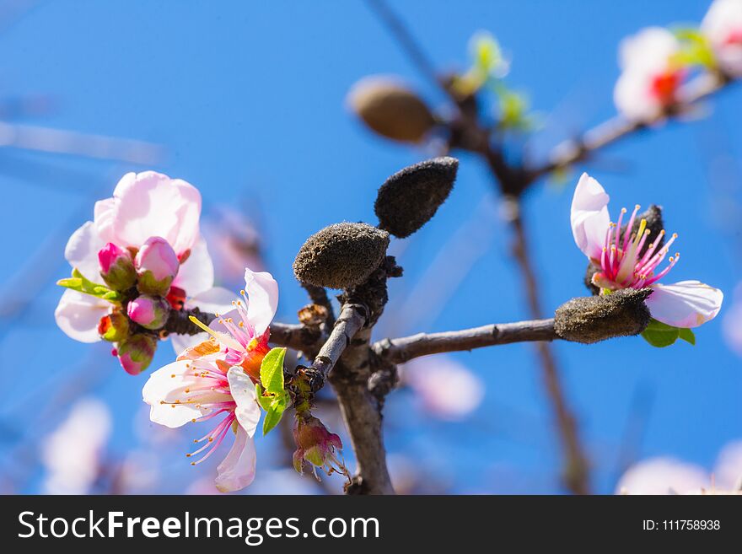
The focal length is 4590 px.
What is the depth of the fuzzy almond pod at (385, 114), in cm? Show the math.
Endpoints: (355, 84), (428, 135)
Real size ~ 3.4 cm
Size in pixels = sqrt((428 - 355)**2 + (135 - 84)**2) = 89 px
Depth = focal length * real size / size in pixels = 4590 * 3.4 / 89 = 175.3 cm
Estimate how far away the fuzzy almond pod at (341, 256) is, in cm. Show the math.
Endpoints: (295, 256), (386, 256)
Real size ~ 2.2 cm
Size in pixels = 386 - 295 = 91 px
Depth = focal length * real size / size in pixels = 4590 * 2.2 / 91 = 111.0 cm
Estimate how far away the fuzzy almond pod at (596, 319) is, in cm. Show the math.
Endpoints: (553, 326), (649, 309)
Real size ~ 2.3 cm
Size in pixels = sqrt((649 - 553)**2 + (326 - 309)**2) = 97 px
Depth = focal length * real size / size in pixels = 4590 * 2.3 / 97 = 108.8 cm
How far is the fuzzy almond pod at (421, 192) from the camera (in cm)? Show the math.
Endpoints: (447, 156), (381, 229)
Real size ~ 2.4 cm
Size in pixels = sqrt((447 - 381)**2 + (229 - 156)**2) = 98 px
Depth = focal length * real size / size in pixels = 4590 * 2.4 / 98 = 112.4 cm
